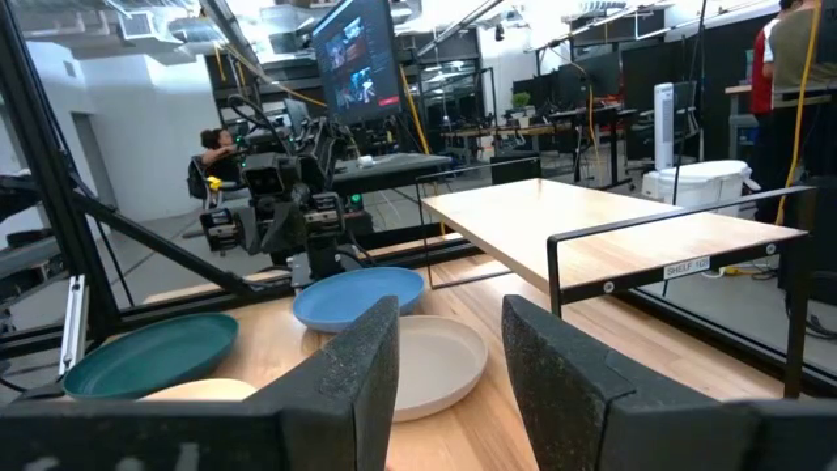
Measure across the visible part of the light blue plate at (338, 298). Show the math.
Actual span ≈ 18.8 cm
Edge pixels: (295, 315), (423, 280)
Apparent span = √((423 − 295)² + (315 − 280)²) = 133 px
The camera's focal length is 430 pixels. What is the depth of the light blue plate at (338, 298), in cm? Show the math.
Depth = focal length × actual span / apparent span = 430 × 18.8 / 133 = 60.8 cm
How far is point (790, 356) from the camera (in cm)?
32.8
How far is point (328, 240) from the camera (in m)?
0.745
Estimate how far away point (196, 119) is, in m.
4.865
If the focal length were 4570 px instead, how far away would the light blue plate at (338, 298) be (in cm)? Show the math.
Depth = focal length × actual span / apparent span = 4570 × 18.8 / 133 = 646.0 cm
